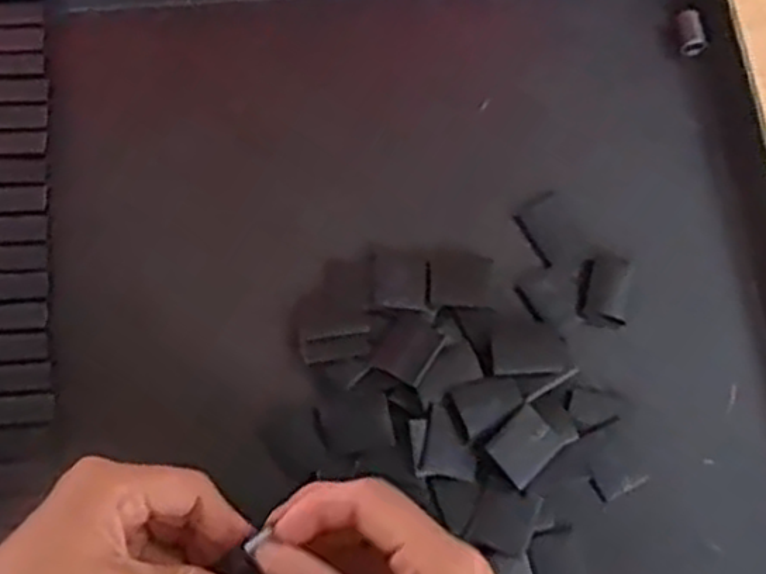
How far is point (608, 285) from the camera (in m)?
0.472
